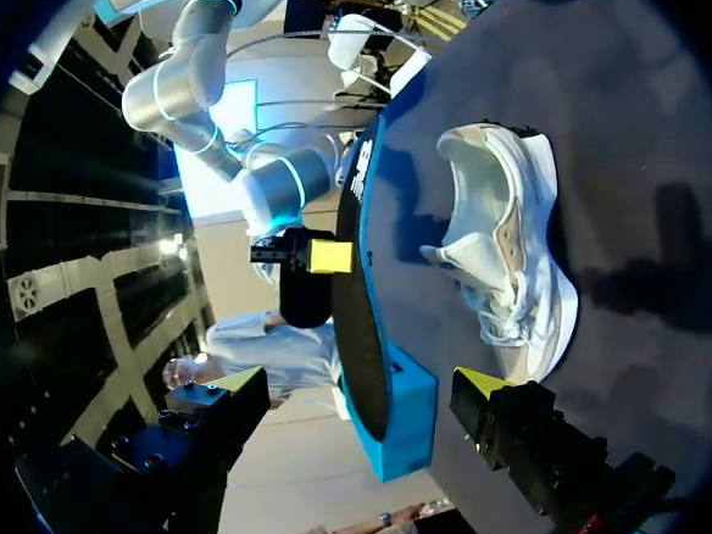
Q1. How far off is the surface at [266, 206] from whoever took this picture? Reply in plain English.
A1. The surface at [266, 206] lies at roughly 38.5 cm from the camera.

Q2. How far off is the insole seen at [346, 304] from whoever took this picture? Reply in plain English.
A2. The insole seen at [346, 304] lies at roughly 19.6 cm from the camera.

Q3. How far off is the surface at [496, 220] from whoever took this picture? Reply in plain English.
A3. The surface at [496, 220] lies at roughly 26.6 cm from the camera.

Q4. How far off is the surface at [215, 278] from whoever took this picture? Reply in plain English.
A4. The surface at [215, 278] lies at roughly 221.1 cm from the camera.

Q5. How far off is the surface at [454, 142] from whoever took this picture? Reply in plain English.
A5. The surface at [454, 142] lies at roughly 20.6 cm from the camera.

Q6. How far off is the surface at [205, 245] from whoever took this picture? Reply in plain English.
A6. The surface at [205, 245] lies at roughly 213.1 cm from the camera.

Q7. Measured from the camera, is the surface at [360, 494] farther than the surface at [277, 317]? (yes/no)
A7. yes

